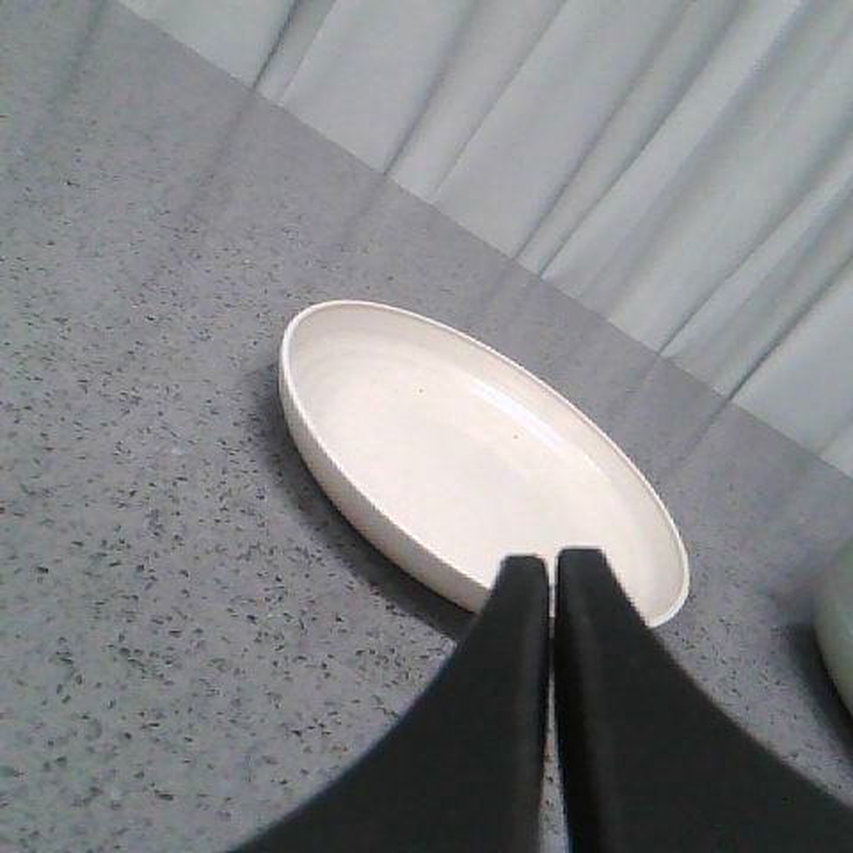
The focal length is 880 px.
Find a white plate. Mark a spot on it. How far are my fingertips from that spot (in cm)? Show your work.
Where the fingertips would meet: at (548, 610), depth ≈ 12.0 cm
White plate: at (455, 461), depth ≈ 39.0 cm
Ahead = object depth − fingertip depth = 39.0 − 12.0 = 27.0 cm
Right of the fingertips ≈ -4.0 cm
Down from the fingertips ≈ 0.1 cm
Total distance = √(ahead² + right² + down²) = √(27.0² + (-4.0)² + 0.1²) = 27.3 cm
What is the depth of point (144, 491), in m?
0.269
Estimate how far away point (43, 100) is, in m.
0.457
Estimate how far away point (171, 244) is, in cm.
41.1
